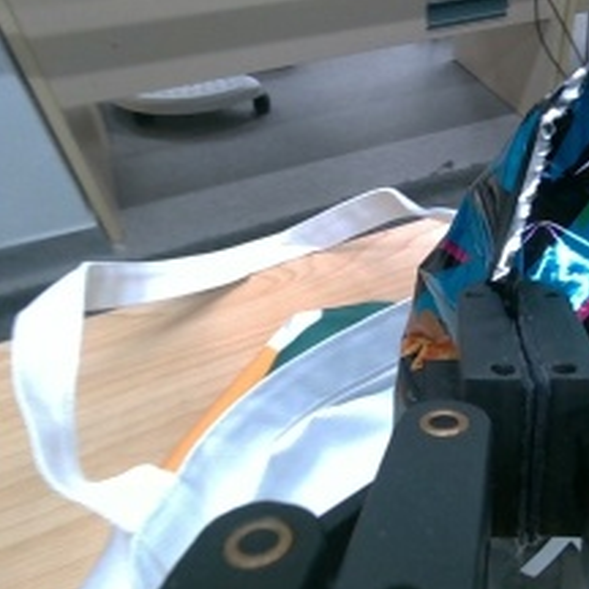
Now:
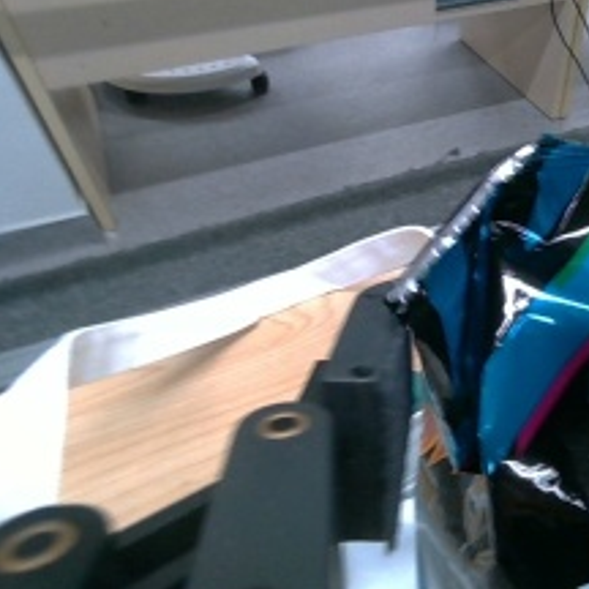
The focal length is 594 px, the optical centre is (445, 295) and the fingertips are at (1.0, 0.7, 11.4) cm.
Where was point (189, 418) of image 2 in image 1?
[186, 352]
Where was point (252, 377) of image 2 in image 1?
[242, 320]
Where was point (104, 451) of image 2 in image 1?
[114, 378]
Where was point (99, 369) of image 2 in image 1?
[112, 299]
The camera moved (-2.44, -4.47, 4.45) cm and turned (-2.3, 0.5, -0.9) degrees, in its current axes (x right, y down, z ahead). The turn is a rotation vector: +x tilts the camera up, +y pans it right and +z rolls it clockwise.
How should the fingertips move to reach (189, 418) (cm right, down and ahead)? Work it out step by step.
Same point in image 1: (186, 352)
Lens distortion: small
With the camera's turn undone = (186, 352) rotated by (2.3, -0.5, 0.9) degrees = (180, 324)
Disparity in y = 324 - 418 = -94 px
Pixels from centre = 324 - 295 = 29 px
Depth = (focal length * move down - pixels from centre * move ahead) / disparity = (594 * (-4.47) - 29 * 4.45) / (-94) = (-2655.18 - 129.05) / (-94) = -2784.23 / (-94) = 29.6 cm
Right of the camera = (x - centre x) * depth / focal length = (189 - 445) * 29.6 / 594 = -12.8 cm
Down from the camera = (y - centre y) * depth / focal length = (418 - 295) * 29.6 / 594 = 6.1 cm
From the fingertips = (right, down, depth) - fingertips = (-12.8, 6.1, 29.6) - (1.0, 0.7, 11.4) = (-13.8, 5.4, 18.2) cm
Would closing now pinch that exact spot? no
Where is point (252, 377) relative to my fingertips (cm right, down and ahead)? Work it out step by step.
Same point in image 1: (242, 320)
Lens distortion: small
With the camera's turn undone = (242, 320) rotated by (2.3, -0.5, 0.9) degrees = (236, 293)
Disparity in y = 293 - 377 = -84 px
Pixels from centre = 293 - 295 = -2 px
Depth = (focal length * move down - pixels from centre * move ahead) / disparity = (594 * (-4.47) - (-2) * 4.45) / (-84) = (-2655.18 - (-8.9)) / (-84) = -2646.28 / (-84) = 31.5 cm
Right of the camera = (x - centre x) * depth / focal length = (252 - 445) * 31.5 / 594 = -10.2 cm
Down from the camera = (y - centre y) * depth / focal length = (377 - 295) * 31.5 / 594 = 4.3 cm
From the fingertips = (right, down, depth) - fingertips = (-10.2, 4.3, 31.5) - (1.0, 0.7, 11.4) = (-11.2, 3.6, 20.1) cm
Would closing now pinch that exact spot? no
